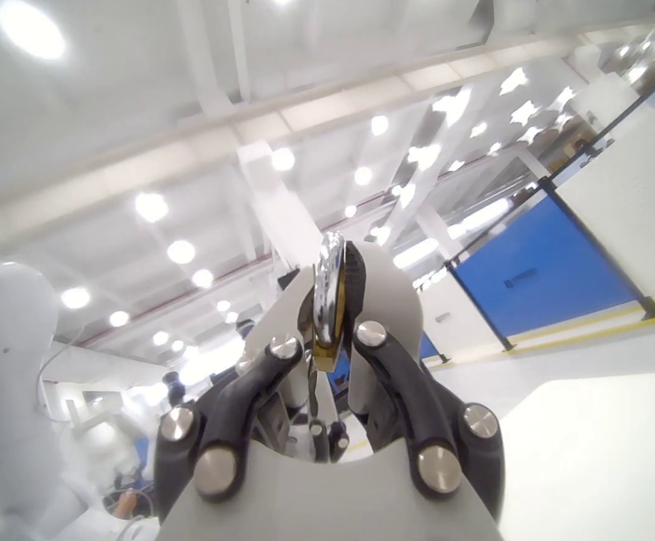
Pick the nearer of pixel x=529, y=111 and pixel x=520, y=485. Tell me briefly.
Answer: Looks like pixel x=520, y=485.
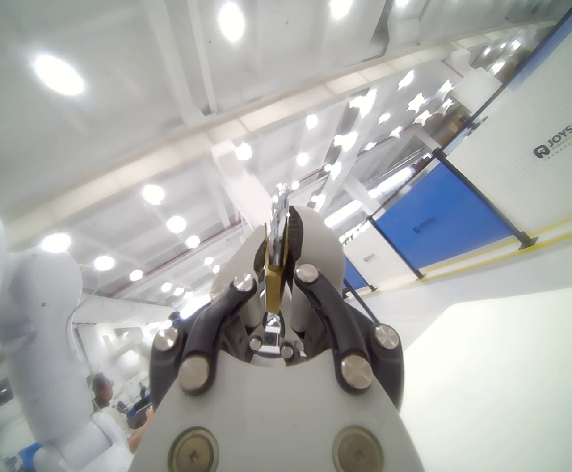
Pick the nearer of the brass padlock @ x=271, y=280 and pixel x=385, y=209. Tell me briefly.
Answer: Looks like the brass padlock @ x=271, y=280.
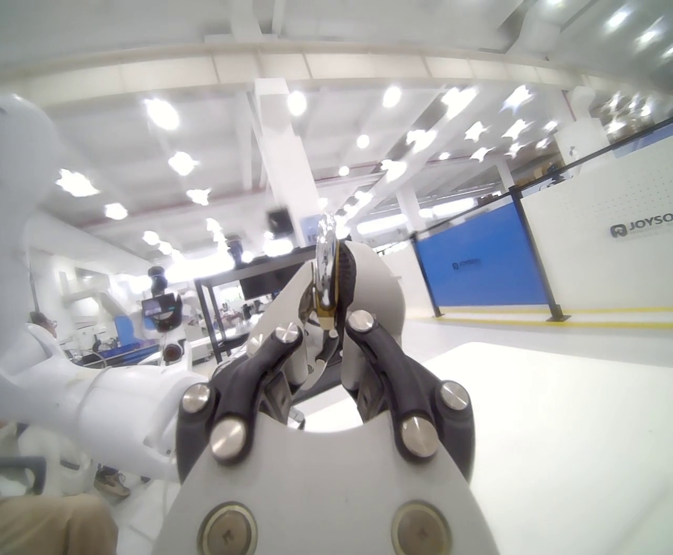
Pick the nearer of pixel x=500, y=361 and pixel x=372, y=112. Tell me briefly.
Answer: Looks like pixel x=500, y=361.
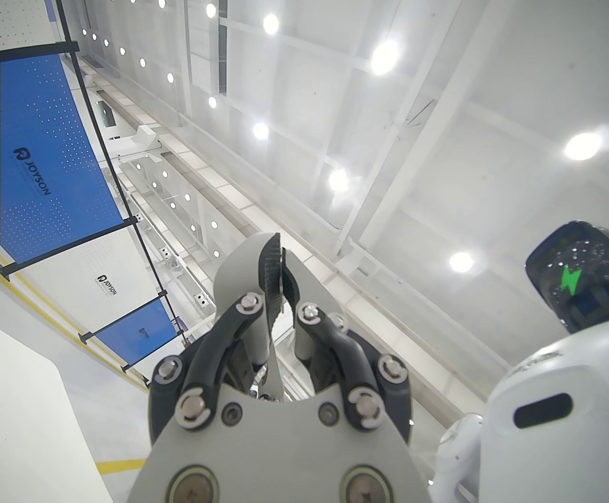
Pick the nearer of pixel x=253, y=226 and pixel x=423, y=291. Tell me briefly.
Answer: Looks like pixel x=423, y=291.
